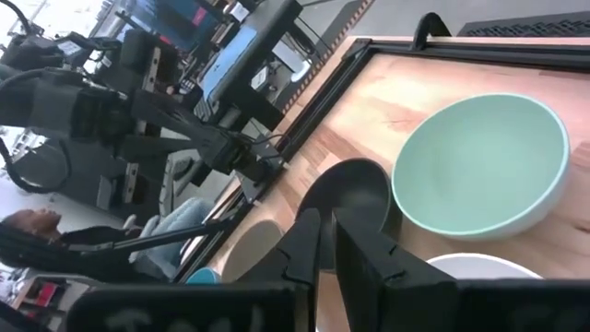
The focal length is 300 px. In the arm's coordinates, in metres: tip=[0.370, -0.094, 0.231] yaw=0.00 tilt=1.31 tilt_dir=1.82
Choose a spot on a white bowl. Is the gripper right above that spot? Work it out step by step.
White bowl: pixel (464, 266)
Going straight down, the gripper lands: below the image
Gap right in the image: about 0.002 m
Gap up in the image: about 0.058 m
Image right, in the arm's axes = (cos(yaw), sin(yaw)) = (cos(0.00), sin(0.00)) = (1.000, 0.000)
Image up, in the arm's axes = (-sin(yaw), cos(yaw)) = (0.000, 1.000)
Move = gap right * image right + gap up * image up = 0.002 * (1.000, 0.000) + 0.058 * (0.000, 1.000) = (0.002, 0.058) m
Goal = tip + move = (0.370, -0.094) + (0.002, 0.058) = (0.372, -0.036) m
Length of the move = sqrt(0.002^2 + 0.058^2) = 0.058 m
Lined up (within 0.02 m)? 0.058 >= 0.02, so no
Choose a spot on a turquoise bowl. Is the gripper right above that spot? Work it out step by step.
Turquoise bowl: pixel (477, 179)
Going straight down, the gripper lands: below the image
Gap right in the image: about 0.044 m
Gap up in the image: about 0.162 m
Image right, in the arm's axes = (cos(yaw), sin(yaw)) = (cos(0.00), sin(0.00)) = (1.000, 0.000)
Image up, in the arm's axes = (-sin(yaw), cos(yaw)) = (0.000, 1.000)
Move = gap right * image right + gap up * image up = 0.044 * (1.000, 0.000) + 0.162 * (0.000, 1.000) = (0.044, 0.162) m
Goal = tip + move = (0.370, -0.094) + (0.044, 0.162) = (0.414, 0.068) m
Length of the move = sqrt(0.044^2 + 0.162^2) = 0.168 m
Lined up (within 0.02 m)? 0.168 >= 0.02, so no
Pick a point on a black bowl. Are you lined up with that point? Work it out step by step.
Black bowl: pixel (353, 185)
Going straight down, the gripper lands: below the image
Gap right in the image: about -0.091 m
Gap up in the image: about 0.226 m
Image right, in the arm's axes = (cos(yaw), sin(yaw)) = (cos(0.00), sin(0.00)) = (1.000, 0.000)
Image up, in the arm's axes = (-sin(yaw), cos(yaw)) = (0.000, 1.000)
Move = gap right * image right + gap up * image up = -0.091 * (1.000, 0.000) + 0.226 * (0.000, 1.000) = (-0.091, 0.226) m
Goal = tip + move = (0.370, -0.094) + (-0.091, 0.226) = (0.279, 0.132) m
Length of the move = sqrt((-0.091)^2 + 0.226^2) = 0.244 m
Lined up (within 0.02 m)? 0.244 >= 0.02, so no
